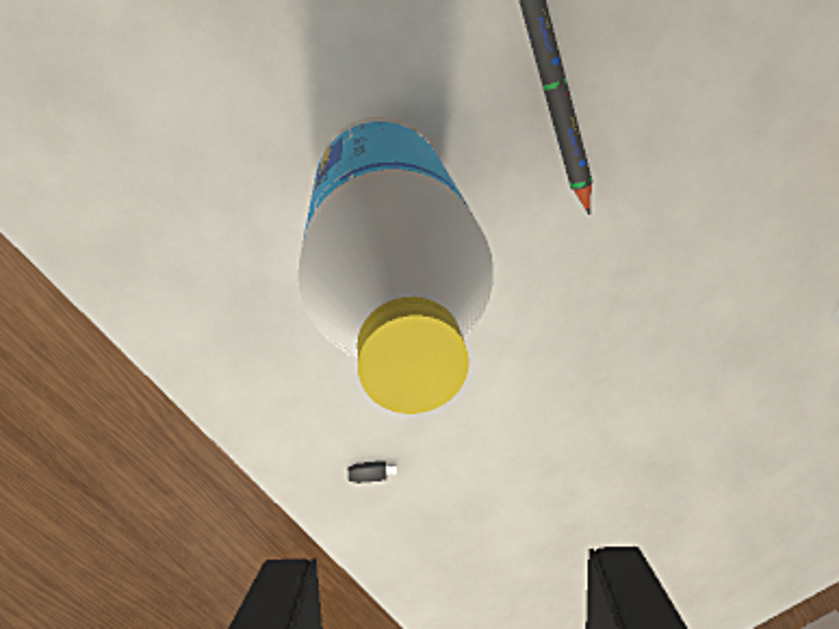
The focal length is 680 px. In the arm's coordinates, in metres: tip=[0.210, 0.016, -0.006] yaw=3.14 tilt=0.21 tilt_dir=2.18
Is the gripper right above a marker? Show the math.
Marker: at (551, 74)
Spot straight below the gripper: (415, 383)
Gap right in the picture: about 0.091 m
Gap up in the picture: about 0.060 m
Picture right, in the arm's axes = (cos(yaw), sin(yaw)) = (cos(3.14), sin(3.14)) = (-1.000, 0.002)
Picture up, in the arm's axes = (-sin(yaw), cos(yaw)) = (-0.002, -1.000)
Move = gap right * picture right + gap up * picture up = 0.091 * (-1.000, 0.002) + 0.060 * (-0.002, -1.000) = (-0.091, -0.060) m
Target = tip + move = (0.210, 0.016) + (-0.091, -0.060) = (0.119, -0.044) m
Length of the move = sqrt((-0.091)^2 + (-0.060)^2) = 0.109 m
Lined up (within 0.02 m)? 0.109 >= 0.02, so no
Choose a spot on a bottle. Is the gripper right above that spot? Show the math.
Bottle: at (393, 261)
Spot straight below the gripper: (415, 383)
Gap right in the picture: about -0.003 m
Gap up in the picture: about 0.024 m
Picture right, in the arm's axes = (cos(yaw), sin(yaw)) = (cos(3.14), sin(3.14)) = (-1.000, 0.002)
Picture up, in the arm's axes = (-sin(yaw), cos(yaw)) = (-0.002, -1.000)
Move = gap right * picture right + gap up * picture up = -0.003 * (-1.000, 0.002) + 0.024 * (-0.002, -1.000) = (0.003, -0.024) m
Target = tip + move = (0.210, 0.016) + (0.003, -0.024) = (0.213, -0.008) m
Length of the move = sqrt(0.003^2 + (-0.024)^2) = 0.024 m
Lined up (within 0.02 m)? 0.024 >= 0.02, so no
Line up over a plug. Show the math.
Plug: at (369, 471)
Spot straight below the gripper: (415, 383)
Gap right in the picture: about -0.021 m
Gap up in the picture: about -0.184 m
Picture right, in the arm's axes = (cos(yaw), sin(yaw)) = (cos(3.14), sin(3.14)) = (-1.000, 0.002)
Picture up, in the arm's axes = (-sin(yaw), cos(yaw)) = (-0.002, -1.000)
Move = gap right * picture right + gap up * picture up = -0.021 * (-1.000, 0.002) + (-0.184) * (-0.002, -1.000) = (0.021, 0.184) m
Target = tip + move = (0.210, 0.016) + (0.021, 0.184) = (0.231, 0.200) m
Length of the move = sqrt(0.021^2 + 0.184^2) = 0.185 m
Lined up already (within 0.02 m)? 0.185 >= 0.02, so no
